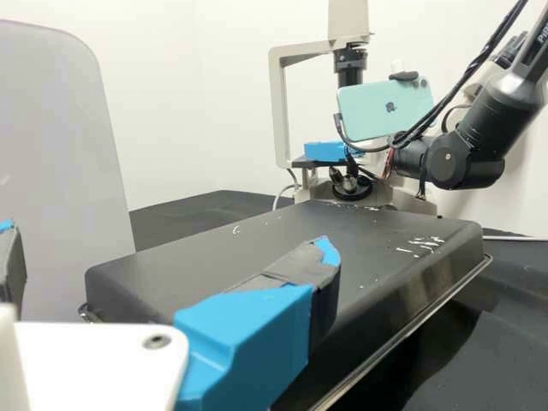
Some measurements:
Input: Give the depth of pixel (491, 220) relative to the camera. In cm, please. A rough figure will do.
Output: Around 79 centimetres.
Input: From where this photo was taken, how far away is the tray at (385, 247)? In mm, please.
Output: That's 380 millimetres.
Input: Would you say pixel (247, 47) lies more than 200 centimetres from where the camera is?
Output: no
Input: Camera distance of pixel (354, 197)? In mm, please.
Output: I'd say 665 millimetres.
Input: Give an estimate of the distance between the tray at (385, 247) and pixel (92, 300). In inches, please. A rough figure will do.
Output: Close to 12 inches.
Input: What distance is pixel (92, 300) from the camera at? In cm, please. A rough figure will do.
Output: Somewhere near 38 centimetres.
